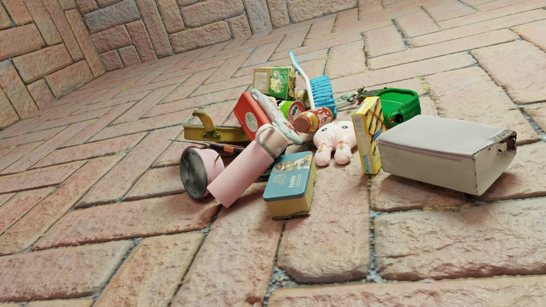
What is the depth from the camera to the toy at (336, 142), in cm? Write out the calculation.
Edge pixels: (339, 121), (339, 164)
Physical size parallel to the image plane ~ 10.5 cm
Apparent size = 164 - 121 = 43 px
Focal length ~ 390 px
Distance = focal length * physical size / apparent size = 390 * 10.5 / 43 = 95.2 cm
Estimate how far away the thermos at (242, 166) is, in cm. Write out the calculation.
Edge pixels: (279, 130), (217, 200)
Physical size parallel to the image plane ~ 20.2 cm
Apparent size = sqrt((279 - 217)**2 + (200 - 130)**2) = 94 px
Distance = focal length * physical size / apparent size = 390 * 20.2 / 94 = 83.8 cm
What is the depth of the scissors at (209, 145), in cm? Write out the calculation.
Edge pixels: (169, 140), (243, 150)
Physical size parallel to the image plane ~ 18.3 cm
Apparent size = sqrt((243 - 169)**2 + (150 - 140)**2) = 75 px
Distance = focal length * physical size / apparent size = 390 * 18.3 / 75 = 95.2 cm
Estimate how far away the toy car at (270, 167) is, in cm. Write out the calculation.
Edge pixels: (286, 149), (261, 177)
Physical size parallel to the image plane ~ 9.1 cm
Apparent size = sqrt((286 - 261)**2 + (177 - 149)**2) = 38 px
Distance = focal length * physical size / apparent size = 390 * 9.1 / 38 = 93.4 cm
